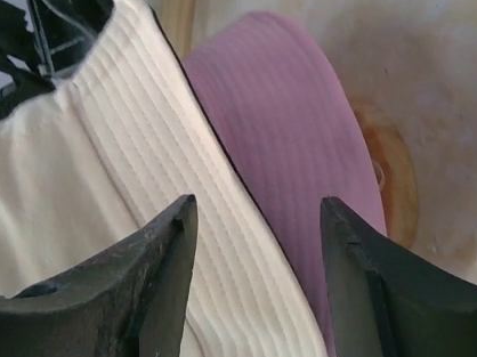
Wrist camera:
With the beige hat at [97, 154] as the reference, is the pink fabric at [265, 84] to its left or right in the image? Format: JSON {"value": "right"}
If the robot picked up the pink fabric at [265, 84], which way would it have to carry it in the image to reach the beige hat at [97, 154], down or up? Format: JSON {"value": "down"}
